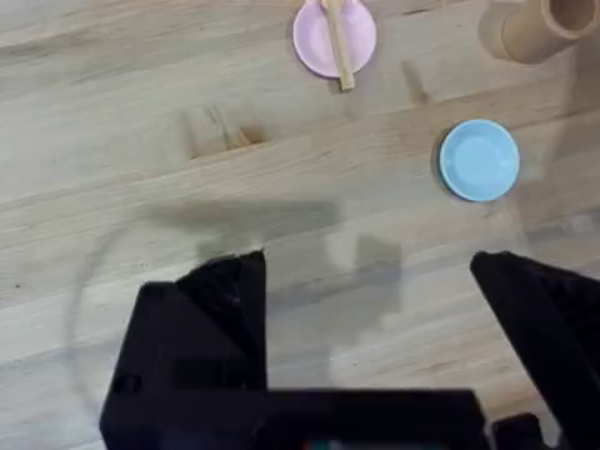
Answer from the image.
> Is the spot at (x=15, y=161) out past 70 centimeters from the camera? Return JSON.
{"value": false}
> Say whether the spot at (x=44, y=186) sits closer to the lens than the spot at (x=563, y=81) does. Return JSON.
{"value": true}
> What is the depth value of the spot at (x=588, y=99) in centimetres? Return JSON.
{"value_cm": 48.3}
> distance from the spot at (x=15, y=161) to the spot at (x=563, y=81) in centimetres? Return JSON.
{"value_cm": 53.1}
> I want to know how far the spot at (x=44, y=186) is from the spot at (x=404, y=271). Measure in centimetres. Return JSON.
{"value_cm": 34.2}
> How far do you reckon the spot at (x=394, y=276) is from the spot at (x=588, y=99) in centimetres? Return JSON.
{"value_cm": 26.9}
